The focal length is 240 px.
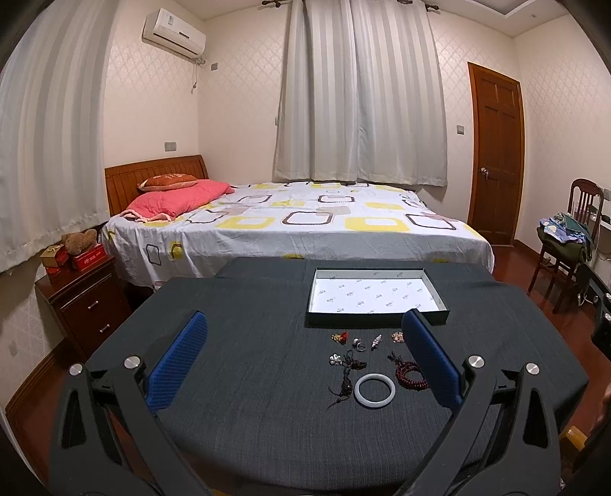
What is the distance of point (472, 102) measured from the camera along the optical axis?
1.619 meters

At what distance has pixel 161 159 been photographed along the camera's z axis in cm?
166.9

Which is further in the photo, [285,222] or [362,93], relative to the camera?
[362,93]

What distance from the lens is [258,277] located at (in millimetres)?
734

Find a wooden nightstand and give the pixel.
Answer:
(82, 301)

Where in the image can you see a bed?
(290,225)

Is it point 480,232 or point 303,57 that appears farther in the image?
point 480,232

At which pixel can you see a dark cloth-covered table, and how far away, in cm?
(248, 343), 44.3 cm

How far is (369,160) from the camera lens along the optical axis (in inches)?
78.84

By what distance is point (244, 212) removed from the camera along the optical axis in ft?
4.059

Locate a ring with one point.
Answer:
(360, 345)

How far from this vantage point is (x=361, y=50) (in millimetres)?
1584

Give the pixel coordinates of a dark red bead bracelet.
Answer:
(411,376)

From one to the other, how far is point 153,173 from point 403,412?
2.062m

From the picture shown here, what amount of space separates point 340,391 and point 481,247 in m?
0.823

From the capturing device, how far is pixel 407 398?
300 millimetres

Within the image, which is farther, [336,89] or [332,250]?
[336,89]

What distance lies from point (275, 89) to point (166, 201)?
1550mm

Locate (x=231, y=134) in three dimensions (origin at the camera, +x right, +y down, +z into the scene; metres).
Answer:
(-0.760, -1.166, 2.155)

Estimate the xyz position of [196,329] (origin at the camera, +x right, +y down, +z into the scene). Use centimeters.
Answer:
(-5.2, 3.9, 9.9)

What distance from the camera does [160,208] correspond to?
47.70 inches

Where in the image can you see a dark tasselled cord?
(346,385)

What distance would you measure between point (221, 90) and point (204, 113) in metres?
0.317
